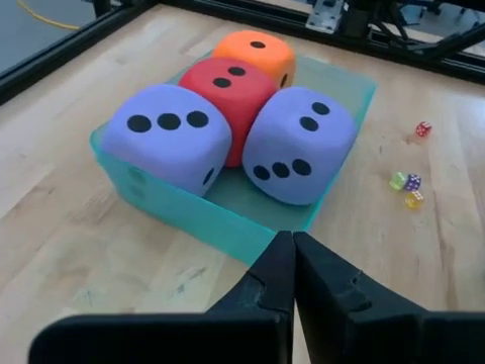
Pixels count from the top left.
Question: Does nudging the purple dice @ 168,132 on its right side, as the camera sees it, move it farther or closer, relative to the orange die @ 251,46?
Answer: Farther.

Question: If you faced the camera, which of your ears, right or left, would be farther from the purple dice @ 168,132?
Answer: Left.

